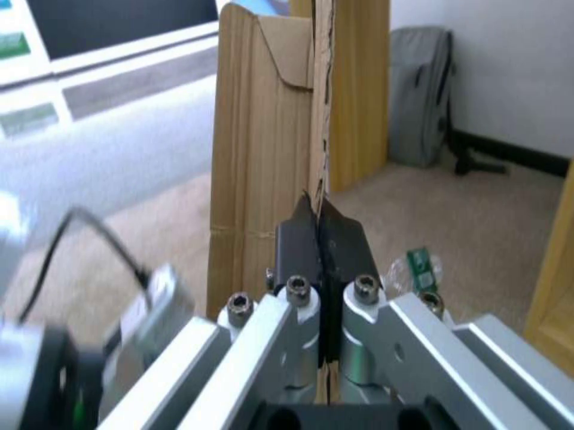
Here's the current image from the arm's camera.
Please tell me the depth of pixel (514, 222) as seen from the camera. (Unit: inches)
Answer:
31.5 in.
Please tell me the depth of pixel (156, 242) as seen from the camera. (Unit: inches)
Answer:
40.9 in.
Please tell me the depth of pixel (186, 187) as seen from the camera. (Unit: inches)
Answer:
52.5 in.
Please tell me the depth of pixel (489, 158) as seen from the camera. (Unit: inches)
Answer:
41.7 in.
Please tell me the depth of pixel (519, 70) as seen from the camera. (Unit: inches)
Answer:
36.4 in.
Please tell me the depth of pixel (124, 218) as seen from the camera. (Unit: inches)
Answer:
47.7 in.
